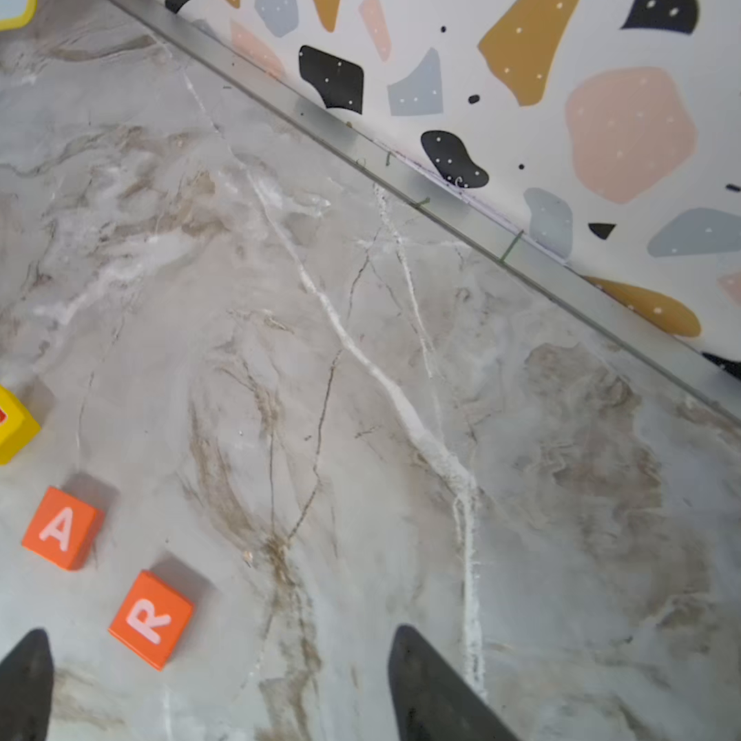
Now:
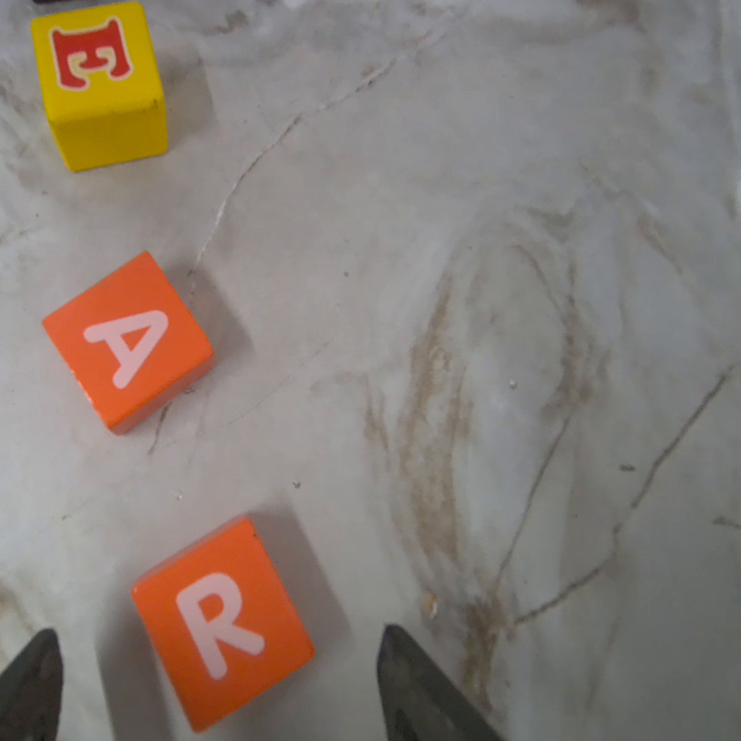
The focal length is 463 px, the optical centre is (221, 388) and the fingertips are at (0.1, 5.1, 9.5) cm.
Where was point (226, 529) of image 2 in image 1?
[136, 580]
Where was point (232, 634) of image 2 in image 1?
[155, 621]
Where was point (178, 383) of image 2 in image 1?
[91, 531]
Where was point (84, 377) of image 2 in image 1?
[48, 556]
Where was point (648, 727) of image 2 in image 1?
[366, 547]
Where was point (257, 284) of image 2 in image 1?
[108, 462]
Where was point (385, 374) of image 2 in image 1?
[183, 465]
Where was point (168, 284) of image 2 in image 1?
[65, 493]
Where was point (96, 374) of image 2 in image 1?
[53, 551]
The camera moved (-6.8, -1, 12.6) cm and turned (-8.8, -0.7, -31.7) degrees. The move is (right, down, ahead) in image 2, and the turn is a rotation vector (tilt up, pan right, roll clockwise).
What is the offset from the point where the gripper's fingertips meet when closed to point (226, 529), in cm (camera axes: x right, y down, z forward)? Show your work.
Match in image 1: (136, 580)
Lens distortion: small, but non-square pixels can throw off triangulation
Estimated depth ~ 10.0 cm
Right of the camera = (x - centre x) * depth / focal length = (226 - 221) * 10.0 / 463 = 0.1 cm
Down from the camera = (y - centre y) * depth / focal length = (529 - 388) * 10.0 / 463 = 3.0 cm
From the fingertips = (right, down, depth) - fingertips = (0.1, 3.0, 10.0) - (0.1, 5.1, 9.5) = (0.0, -2.1, 0.5) cm
Between the fingers? maybe
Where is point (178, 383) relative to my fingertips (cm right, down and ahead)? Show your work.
Match in image 1: (91, 531)
Lens distortion: small, but non-square pixels can throw off triangulation
Estimated depth ~ 10.6 cm
Right of the camera = (x - centre x) * depth / focal length = (178 - 221) * 10.6 / 463 = -1.0 cm
Down from the camera = (y - centre y) * depth / focal length = (383 - 388) * 10.6 / 463 = -0.1 cm
From the fingertips = (right, down, depth) - fingertips = (-1.0, -0.1, 10.6) - (0.1, 5.1, 9.5) = (-1.1, -5.2, 1.1) cm
Between the fingers? no
